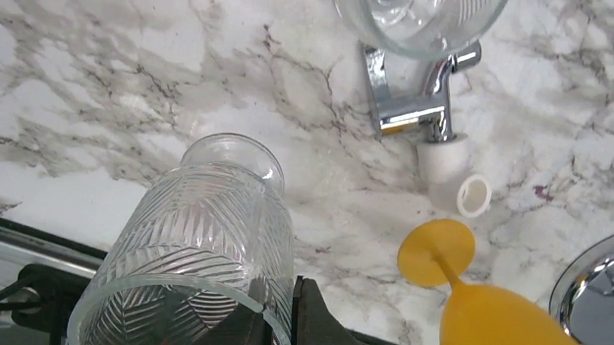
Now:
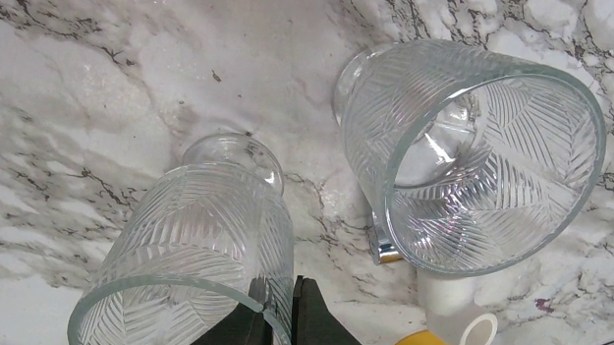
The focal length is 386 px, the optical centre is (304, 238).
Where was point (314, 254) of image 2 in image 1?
[327, 140]
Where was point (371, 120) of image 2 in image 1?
out of view
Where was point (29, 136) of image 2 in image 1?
[98, 37]
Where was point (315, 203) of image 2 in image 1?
[325, 90]
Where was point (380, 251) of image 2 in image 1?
[381, 122]
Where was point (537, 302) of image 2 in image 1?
[536, 189]
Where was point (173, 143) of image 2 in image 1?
[207, 38]
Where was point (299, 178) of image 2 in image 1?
[309, 66]
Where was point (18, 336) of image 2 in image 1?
[86, 230]
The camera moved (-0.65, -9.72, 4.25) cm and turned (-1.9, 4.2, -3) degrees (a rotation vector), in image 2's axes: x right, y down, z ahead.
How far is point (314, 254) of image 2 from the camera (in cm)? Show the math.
Match in image 1: (327, 140)
Lens distortion: small
Corrected for the turn = (327, 140) rotated by (1.9, -4.2, 3) degrees = (304, 127)
Shift in y = 127 - 254 = -127 px
Pixels from centre = 127 - 238 = -111 px
Depth = (focal length · move down - pixels from centre · move ahead) / shift = (386 · (-9.72) - (-111) · 4.25) / (-127) = (-3751.92 - (-471.75)) / (-127) = -3280.17 / (-127) = 25.8 cm
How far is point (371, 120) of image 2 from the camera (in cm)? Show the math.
Match in image 1: out of view, so can't triangulate
Depth by eye ≈ 12.7 cm
